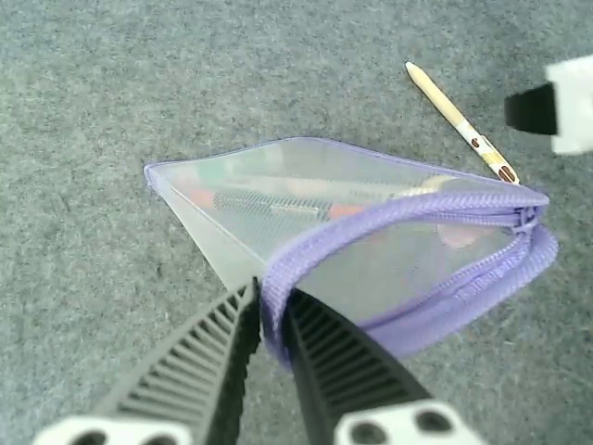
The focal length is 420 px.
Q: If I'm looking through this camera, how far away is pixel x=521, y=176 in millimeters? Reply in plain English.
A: Depth: 353 mm.
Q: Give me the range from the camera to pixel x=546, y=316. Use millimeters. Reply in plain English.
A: 327 mm from the camera.
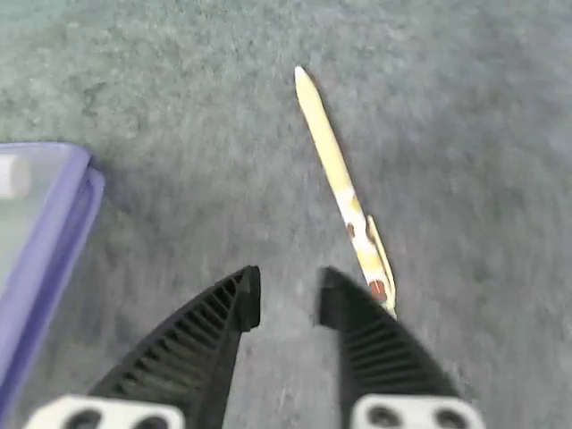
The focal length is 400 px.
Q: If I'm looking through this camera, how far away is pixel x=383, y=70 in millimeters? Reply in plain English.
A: Depth: 221 mm.
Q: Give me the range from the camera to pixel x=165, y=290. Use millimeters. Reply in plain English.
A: 216 mm from the camera.
